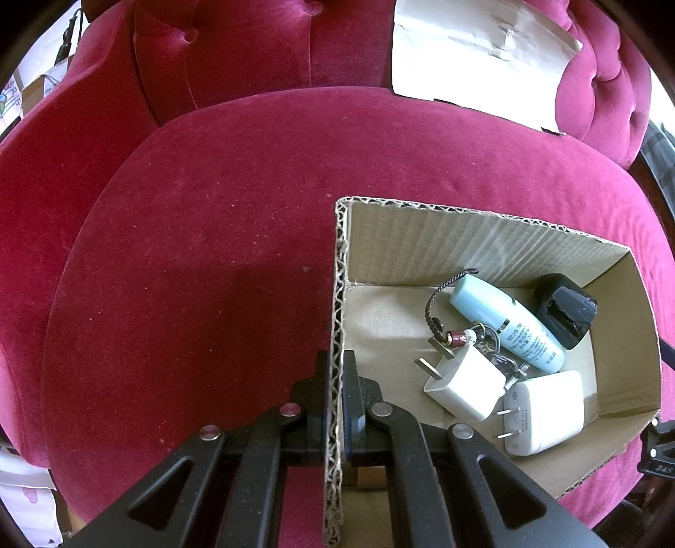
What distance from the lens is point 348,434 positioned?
0.070 metres

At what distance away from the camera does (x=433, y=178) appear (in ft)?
0.617

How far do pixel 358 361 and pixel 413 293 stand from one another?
51mm

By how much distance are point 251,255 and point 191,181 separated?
120mm

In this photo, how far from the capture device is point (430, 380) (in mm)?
125

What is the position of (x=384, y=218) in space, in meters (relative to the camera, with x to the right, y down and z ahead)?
(0.021, -0.029, 0.100)

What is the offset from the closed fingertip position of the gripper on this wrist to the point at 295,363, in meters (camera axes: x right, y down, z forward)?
(-0.020, 0.004, 0.004)

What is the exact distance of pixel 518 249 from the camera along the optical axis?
108mm

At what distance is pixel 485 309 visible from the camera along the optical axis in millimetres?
119

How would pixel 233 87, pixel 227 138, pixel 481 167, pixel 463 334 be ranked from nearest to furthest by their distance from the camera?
pixel 463 334 < pixel 481 167 < pixel 227 138 < pixel 233 87

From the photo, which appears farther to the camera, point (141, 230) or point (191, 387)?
point (141, 230)

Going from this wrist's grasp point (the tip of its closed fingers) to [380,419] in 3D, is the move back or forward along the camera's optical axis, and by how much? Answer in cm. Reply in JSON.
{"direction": "back", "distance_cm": 5.6}

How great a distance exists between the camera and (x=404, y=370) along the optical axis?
130mm

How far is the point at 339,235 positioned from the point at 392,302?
71mm

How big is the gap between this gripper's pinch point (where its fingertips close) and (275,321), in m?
0.040

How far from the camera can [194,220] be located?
0.594 feet

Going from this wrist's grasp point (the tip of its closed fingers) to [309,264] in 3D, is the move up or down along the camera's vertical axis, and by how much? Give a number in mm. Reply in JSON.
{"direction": "up", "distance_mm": 51}

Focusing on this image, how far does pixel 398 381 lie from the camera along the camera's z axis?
0.418ft

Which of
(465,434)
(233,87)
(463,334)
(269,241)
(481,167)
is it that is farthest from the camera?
(233,87)

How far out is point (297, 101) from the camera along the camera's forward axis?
0.255 m

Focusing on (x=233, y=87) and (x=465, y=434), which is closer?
(x=465, y=434)

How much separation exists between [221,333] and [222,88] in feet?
1.228

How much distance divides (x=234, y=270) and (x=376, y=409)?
12.4cm

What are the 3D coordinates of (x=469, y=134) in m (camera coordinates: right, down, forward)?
(0.151, -0.173, 0.218)

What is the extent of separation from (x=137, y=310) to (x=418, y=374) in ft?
0.635

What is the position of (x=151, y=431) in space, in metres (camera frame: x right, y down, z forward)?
(-0.115, 0.088, 0.117)

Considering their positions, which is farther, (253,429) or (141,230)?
(141,230)
